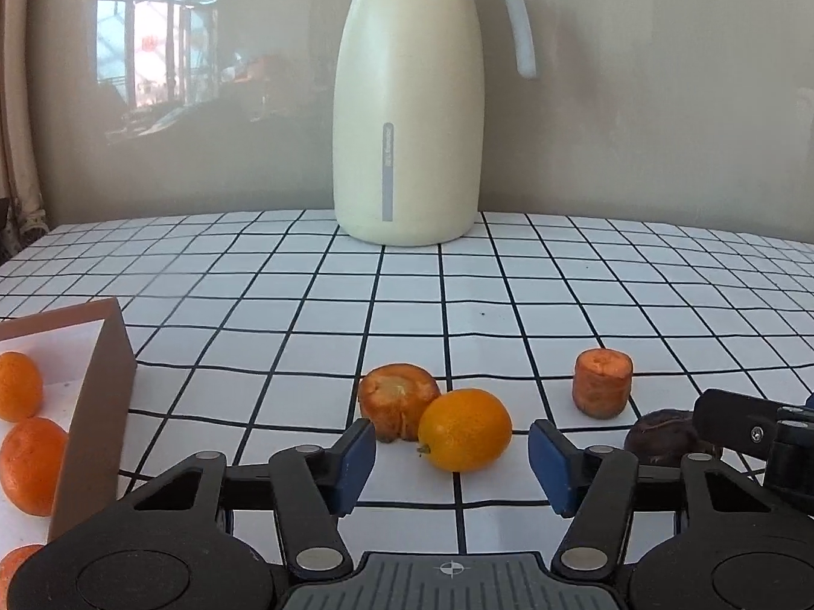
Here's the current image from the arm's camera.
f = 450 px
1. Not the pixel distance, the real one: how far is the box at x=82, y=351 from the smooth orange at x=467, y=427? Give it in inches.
8.2
